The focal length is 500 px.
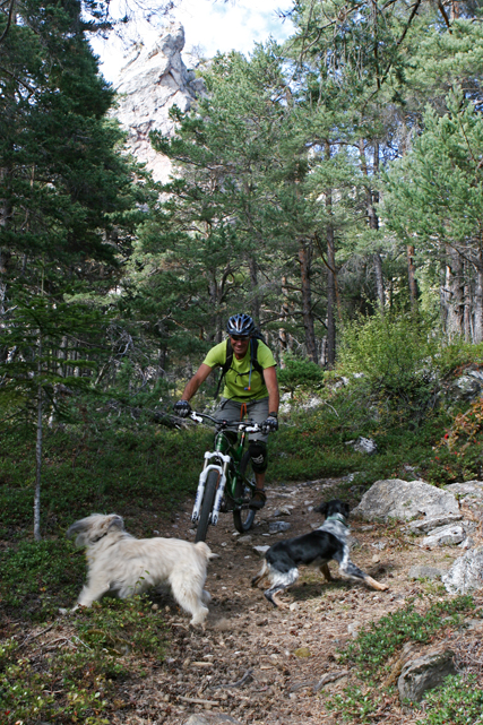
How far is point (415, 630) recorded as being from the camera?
9.84 ft

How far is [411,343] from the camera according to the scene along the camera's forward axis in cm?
1065

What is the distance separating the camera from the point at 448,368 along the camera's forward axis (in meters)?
10.7

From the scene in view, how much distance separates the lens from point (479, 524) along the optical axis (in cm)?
524

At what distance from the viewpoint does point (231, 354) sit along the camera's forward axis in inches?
225

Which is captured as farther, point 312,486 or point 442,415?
point 442,415

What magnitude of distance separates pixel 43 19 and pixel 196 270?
10145mm

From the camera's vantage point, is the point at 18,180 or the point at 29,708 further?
the point at 18,180

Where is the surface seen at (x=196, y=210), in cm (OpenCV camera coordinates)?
(-203, -683, 2264)

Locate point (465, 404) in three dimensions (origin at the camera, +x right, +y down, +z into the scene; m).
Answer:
(4.53, 0.84, 10.09)

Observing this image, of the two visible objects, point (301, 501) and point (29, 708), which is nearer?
point (29, 708)

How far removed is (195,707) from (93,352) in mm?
2981

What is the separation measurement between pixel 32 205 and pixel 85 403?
26.2 ft

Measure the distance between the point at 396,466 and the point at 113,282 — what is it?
1417cm

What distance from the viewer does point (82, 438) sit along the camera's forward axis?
757cm

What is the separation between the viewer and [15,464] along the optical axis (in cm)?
699

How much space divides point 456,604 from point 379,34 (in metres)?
5.08

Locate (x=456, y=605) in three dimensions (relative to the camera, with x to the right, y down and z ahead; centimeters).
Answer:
(139, 157, 323)

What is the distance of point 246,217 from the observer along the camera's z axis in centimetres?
2288

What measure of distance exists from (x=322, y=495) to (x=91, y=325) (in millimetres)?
4626

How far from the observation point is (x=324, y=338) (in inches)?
1569

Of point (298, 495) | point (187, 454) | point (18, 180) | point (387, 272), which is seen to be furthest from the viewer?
point (387, 272)

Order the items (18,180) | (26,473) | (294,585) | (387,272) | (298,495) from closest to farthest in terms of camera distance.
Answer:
(294,585), (26,473), (298,495), (18,180), (387,272)
